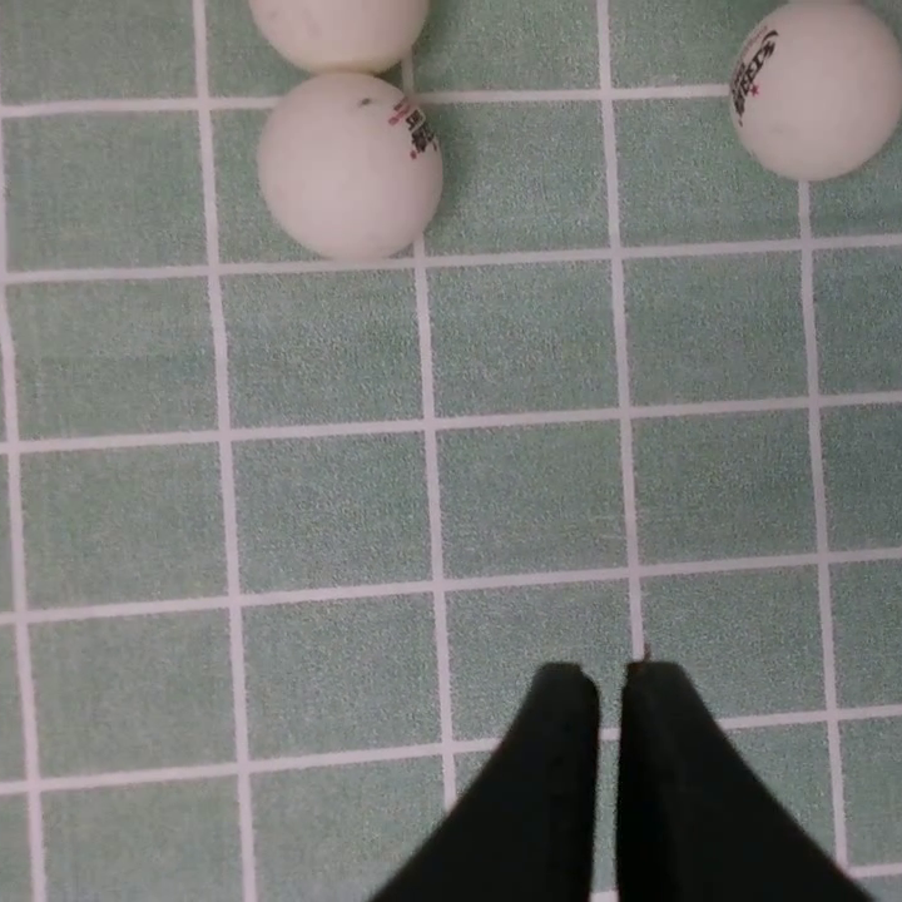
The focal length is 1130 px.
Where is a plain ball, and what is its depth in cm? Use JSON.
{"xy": [335, 48], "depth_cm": 24.4}
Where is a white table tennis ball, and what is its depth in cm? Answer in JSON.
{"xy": [818, 73], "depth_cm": 24.5}
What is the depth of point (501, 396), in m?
0.27
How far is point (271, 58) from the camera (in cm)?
26.9
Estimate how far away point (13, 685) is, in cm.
26.1
